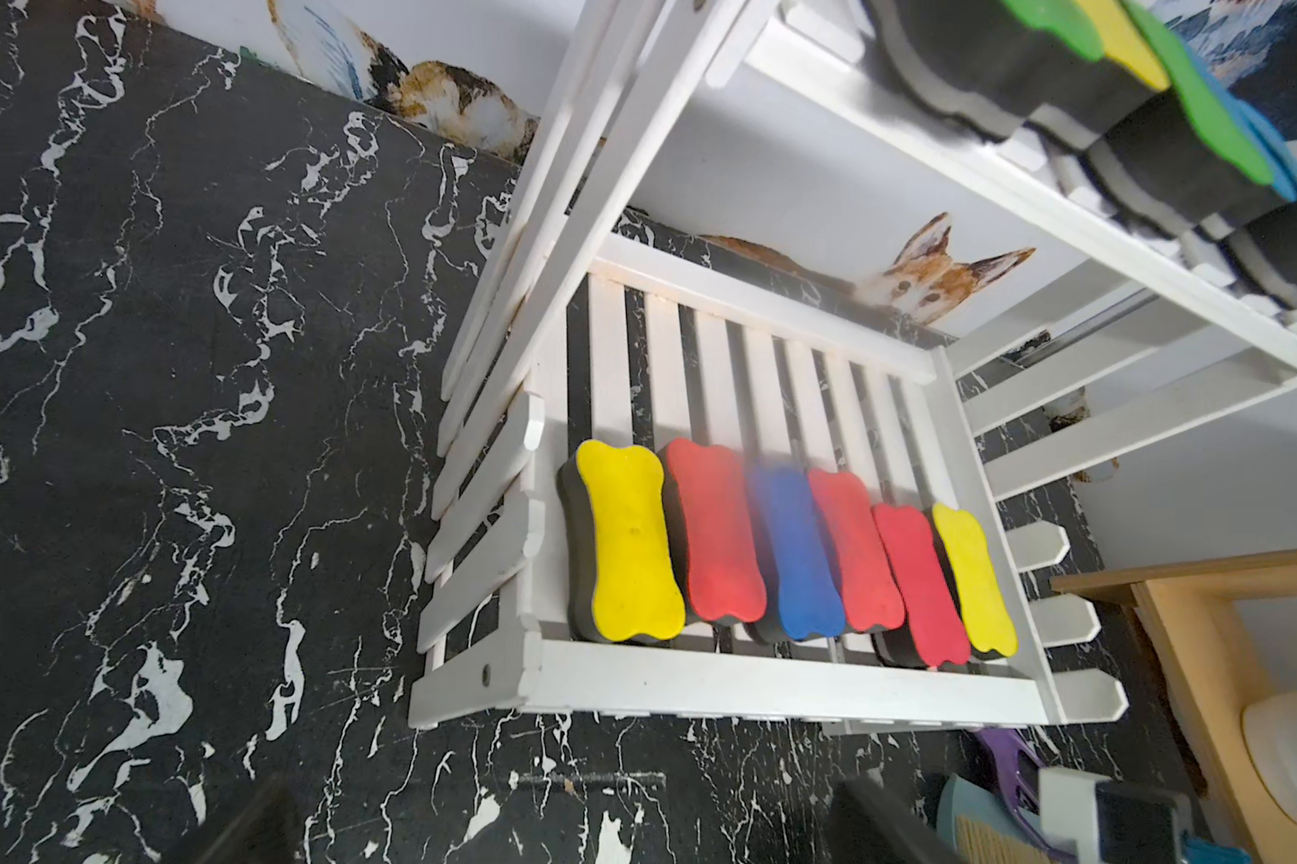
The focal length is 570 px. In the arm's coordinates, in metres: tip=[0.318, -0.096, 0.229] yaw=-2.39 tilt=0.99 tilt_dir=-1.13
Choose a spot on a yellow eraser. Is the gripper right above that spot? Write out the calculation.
Yellow eraser: at (983, 613)
Going straight down, the gripper lands at: (379, 792)
Gap right in the image ≈ 0.251 m
Gap up in the image ≈ 0.071 m
Image right, in the arm's axes = (cos(yaw), sin(yaw)) = (cos(-2.39), sin(-2.39)) = (-0.731, -0.683)
Image up, in the arm's axes = (-sin(yaw), cos(yaw)) = (0.683, -0.731)
Move = gap right × image right + gap up × image up = 0.251 × (-0.731, -0.683) + 0.071 × (0.683, -0.731) = (-0.135, -0.223) m
New position = tip + move = (0.318, -0.096) + (-0.135, -0.223) = (0.183, -0.319) m
Distance to move = √((-0.135)² + (-0.223)²) = 0.261 m
Lined up (within 0.02 m)? 0.261 ≥ 0.02, so no
